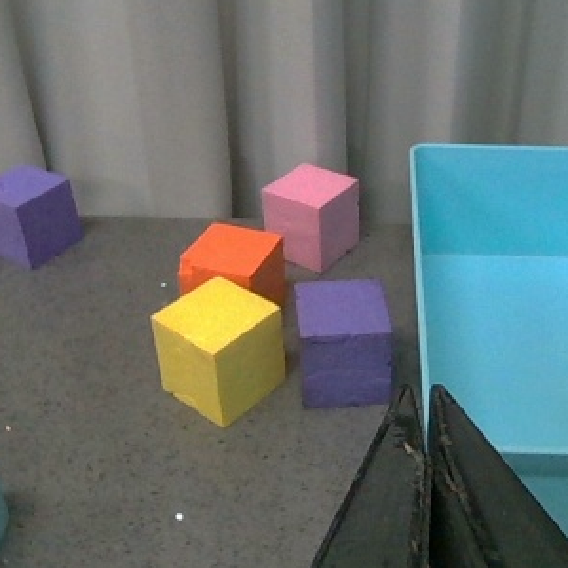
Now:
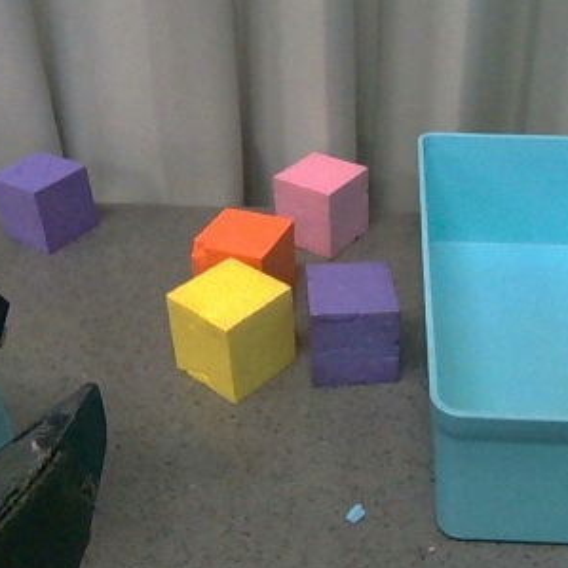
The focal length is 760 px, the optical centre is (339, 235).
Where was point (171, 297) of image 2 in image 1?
[157, 318]
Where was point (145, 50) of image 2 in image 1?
[129, 59]
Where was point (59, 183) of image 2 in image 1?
[41, 197]
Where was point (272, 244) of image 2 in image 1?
[260, 261]
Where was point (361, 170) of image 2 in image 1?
[352, 181]
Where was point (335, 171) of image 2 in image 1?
[325, 184]
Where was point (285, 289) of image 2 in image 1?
[274, 309]
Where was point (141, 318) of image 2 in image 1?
[126, 337]
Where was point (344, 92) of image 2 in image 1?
[334, 101]
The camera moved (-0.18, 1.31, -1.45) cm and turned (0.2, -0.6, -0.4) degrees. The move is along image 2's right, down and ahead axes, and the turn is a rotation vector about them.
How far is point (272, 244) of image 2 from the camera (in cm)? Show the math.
Same point in image 1: (260, 261)
Lens distortion: small
Without the rotation = (260, 261) rotated by (-0.2, 0.6, 0.4) degrees = (268, 263)
Shift in y = 263 - 244 = 19 px
Pixels from centre = 263 - 235 = 28 px
Depth = (focal length * move down - pixels from centre * move ahead) / shift = (760 * 1.31 - 28 * (-1.45)) / 19 = (995.6 - (-40.6)) / 19 = 1036.2 / 19 = 54.5 cm
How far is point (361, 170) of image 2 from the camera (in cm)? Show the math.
Same point in image 1: (352, 181)
Lens distortion: small
Without the rotation = (352, 181) rotated by (-0.2, 0.6, 0.4) degrees = (360, 184)
Shift in y = 184 - 170 = 14 px
Pixels from centre = 184 - 235 = -51 px
Depth = (focal length * move down - pixels from centre * move ahead) / shift = (760 * 1.31 - (-51) * (-1.45)) / 14 = (995.6 - 73.95) / 14 = 921.65 / 14 = 65.8 cm
